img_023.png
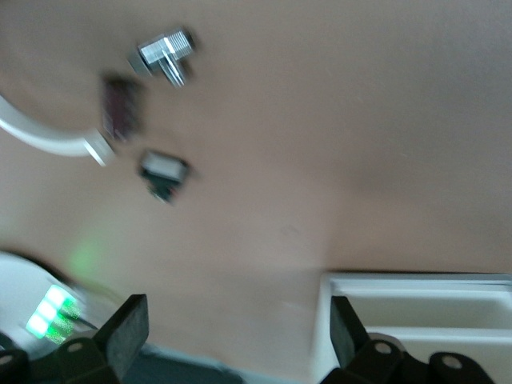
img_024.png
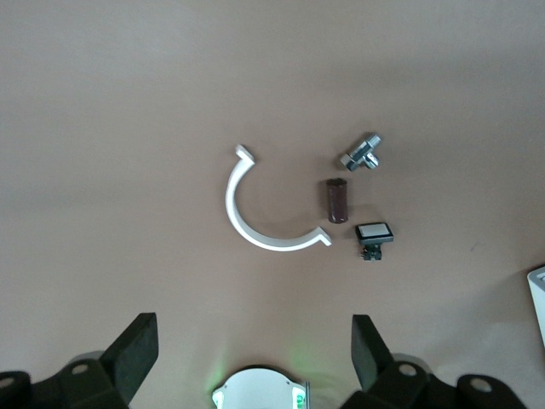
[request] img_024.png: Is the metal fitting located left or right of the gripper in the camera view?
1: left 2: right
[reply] 2
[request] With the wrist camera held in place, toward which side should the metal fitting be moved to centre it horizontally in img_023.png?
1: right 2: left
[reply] 1
